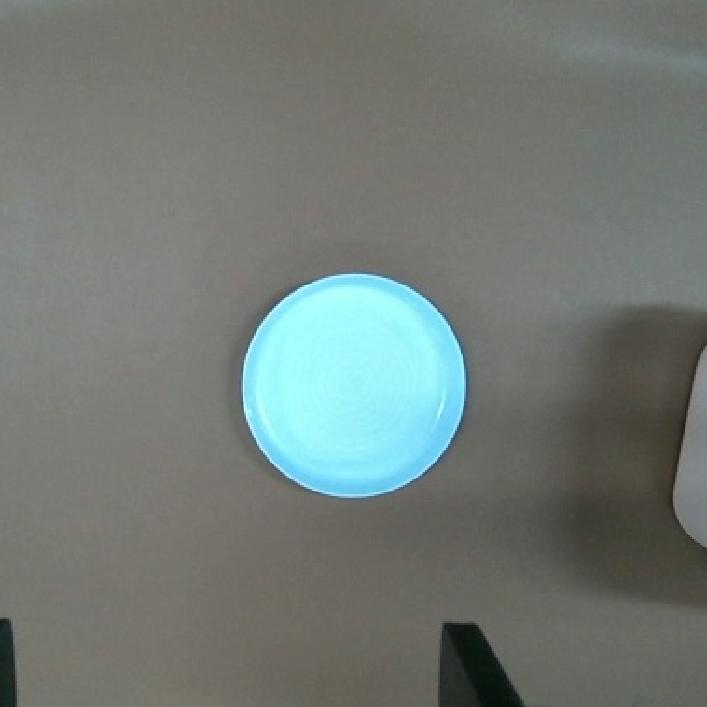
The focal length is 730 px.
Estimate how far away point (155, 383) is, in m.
0.618
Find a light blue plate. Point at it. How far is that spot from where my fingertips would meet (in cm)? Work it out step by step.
Where the fingertips would meet: pixel (227, 663), depth ≈ 16.4 cm
Light blue plate: pixel (355, 364), depth ≈ 61.4 cm
Forward = object depth - fingertip depth = 61.4 - 16.4 = 45.0 cm
Right of the fingertips ≈ 8.0 cm
Down from the fingertips ≈ -8.4 cm
Distance = √(forward² + right² + down²) = √(45.0² + 8.0² + (-8.4)²) = 46.5 cm
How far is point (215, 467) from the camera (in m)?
0.623
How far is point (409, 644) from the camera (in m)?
0.633
